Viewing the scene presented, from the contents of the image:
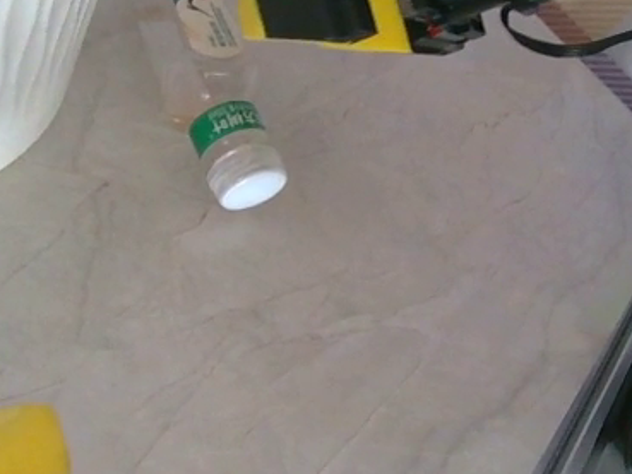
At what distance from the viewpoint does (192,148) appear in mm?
403

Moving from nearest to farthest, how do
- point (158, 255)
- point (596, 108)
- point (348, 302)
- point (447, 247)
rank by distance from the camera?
point (158, 255) → point (348, 302) → point (447, 247) → point (596, 108)

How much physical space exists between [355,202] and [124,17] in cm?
18.6

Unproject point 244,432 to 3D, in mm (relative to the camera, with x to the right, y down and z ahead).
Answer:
(-33, 93, 336)

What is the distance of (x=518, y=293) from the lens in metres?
0.454

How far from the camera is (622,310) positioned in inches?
19.28

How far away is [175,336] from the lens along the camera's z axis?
346mm

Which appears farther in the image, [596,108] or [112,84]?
[596,108]

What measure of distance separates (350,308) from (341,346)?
2.5 cm

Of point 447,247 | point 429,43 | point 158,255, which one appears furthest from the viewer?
point 447,247

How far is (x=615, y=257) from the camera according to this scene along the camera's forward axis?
51.8 centimetres

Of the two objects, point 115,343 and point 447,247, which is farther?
point 447,247

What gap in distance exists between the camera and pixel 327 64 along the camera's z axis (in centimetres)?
48.7

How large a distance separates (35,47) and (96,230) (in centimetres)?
10.7

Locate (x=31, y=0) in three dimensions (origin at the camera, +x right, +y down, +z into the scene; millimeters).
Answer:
(-100, -84, 245)

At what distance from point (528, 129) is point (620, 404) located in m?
0.234

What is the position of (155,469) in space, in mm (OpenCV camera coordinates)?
(-70, 102, 313)

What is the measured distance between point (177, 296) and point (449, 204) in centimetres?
20.5

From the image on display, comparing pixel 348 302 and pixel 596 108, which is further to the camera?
pixel 596 108

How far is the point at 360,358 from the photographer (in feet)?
1.249

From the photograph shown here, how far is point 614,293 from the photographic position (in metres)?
0.496

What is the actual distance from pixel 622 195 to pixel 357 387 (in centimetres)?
33.1

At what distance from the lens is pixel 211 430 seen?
331mm
